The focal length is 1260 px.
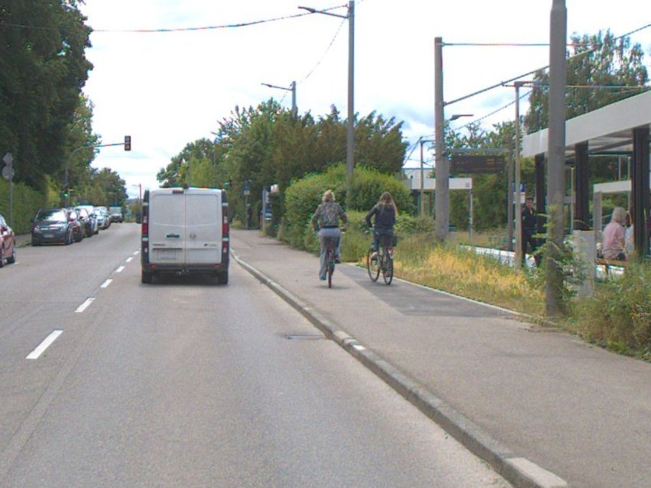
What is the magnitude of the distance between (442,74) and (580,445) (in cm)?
3017

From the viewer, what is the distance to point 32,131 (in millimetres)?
74663

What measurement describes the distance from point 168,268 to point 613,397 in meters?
15.5

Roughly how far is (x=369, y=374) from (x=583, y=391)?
240 cm

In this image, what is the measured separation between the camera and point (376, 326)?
16715 mm

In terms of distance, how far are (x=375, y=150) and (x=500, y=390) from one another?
1803 inches

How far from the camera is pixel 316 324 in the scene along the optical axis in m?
17.8

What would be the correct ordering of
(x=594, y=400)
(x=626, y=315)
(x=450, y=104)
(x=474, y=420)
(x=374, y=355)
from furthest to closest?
1. (x=450, y=104)
2. (x=626, y=315)
3. (x=374, y=355)
4. (x=594, y=400)
5. (x=474, y=420)

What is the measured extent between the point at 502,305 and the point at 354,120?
29.2 meters

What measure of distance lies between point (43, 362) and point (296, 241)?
39579mm

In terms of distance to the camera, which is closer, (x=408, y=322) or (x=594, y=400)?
(x=594, y=400)

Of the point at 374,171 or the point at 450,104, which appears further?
the point at 374,171

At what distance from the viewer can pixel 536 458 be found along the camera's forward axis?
311 inches

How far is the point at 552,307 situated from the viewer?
1772 cm

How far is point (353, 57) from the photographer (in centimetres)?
4888

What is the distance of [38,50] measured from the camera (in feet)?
217

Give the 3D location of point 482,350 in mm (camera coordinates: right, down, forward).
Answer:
(1722, 1110, 14104)

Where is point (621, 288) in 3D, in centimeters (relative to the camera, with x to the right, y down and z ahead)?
(330, 47, 1445)

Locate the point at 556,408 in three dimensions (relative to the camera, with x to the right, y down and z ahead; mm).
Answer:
(1765, 1201, 9923)

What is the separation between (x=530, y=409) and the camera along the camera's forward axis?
9782 millimetres

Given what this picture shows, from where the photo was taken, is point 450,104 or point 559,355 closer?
point 559,355

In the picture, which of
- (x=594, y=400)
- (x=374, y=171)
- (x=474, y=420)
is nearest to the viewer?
(x=474, y=420)

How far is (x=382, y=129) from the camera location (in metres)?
59.3
